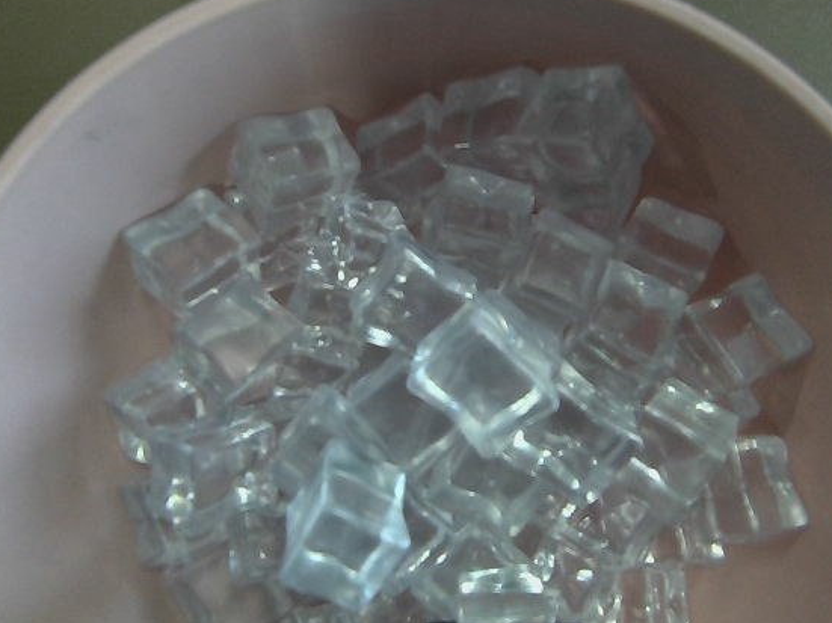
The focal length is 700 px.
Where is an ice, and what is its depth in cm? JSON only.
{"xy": [189, 249], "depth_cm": 17.0}
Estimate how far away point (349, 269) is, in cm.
16.8
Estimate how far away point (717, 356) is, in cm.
17.0
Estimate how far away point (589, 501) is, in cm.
17.0
